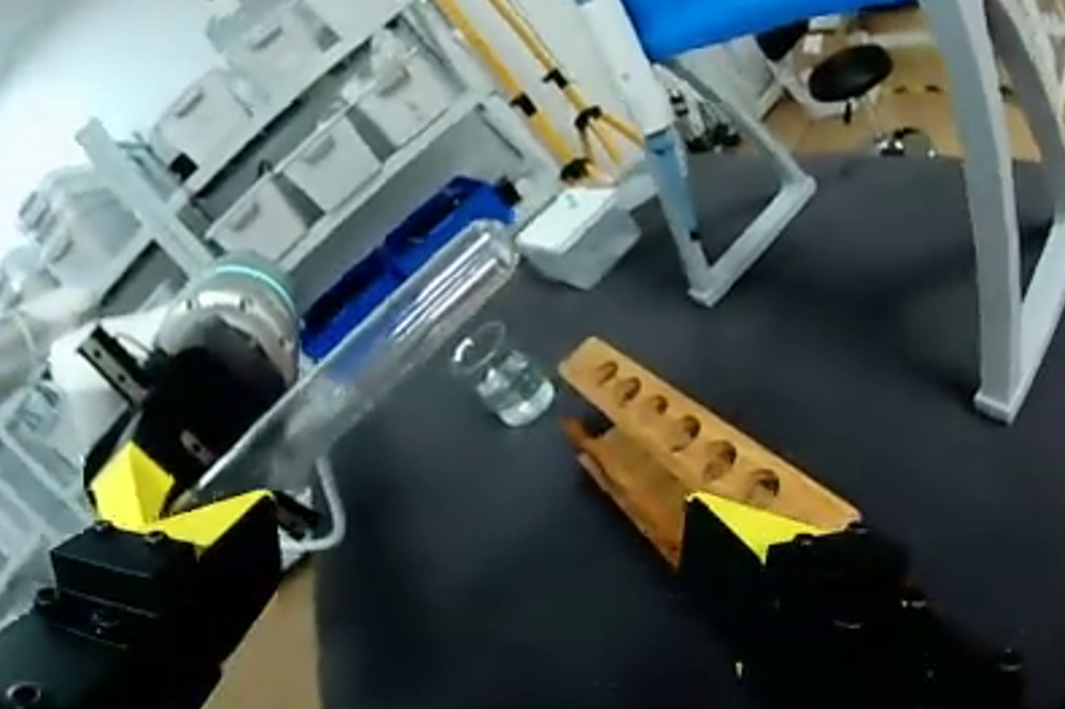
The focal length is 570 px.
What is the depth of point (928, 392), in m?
0.249
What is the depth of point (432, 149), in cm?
240.0
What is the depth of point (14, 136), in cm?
187.3
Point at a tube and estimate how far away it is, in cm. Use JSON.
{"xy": [276, 454], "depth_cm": 16.2}
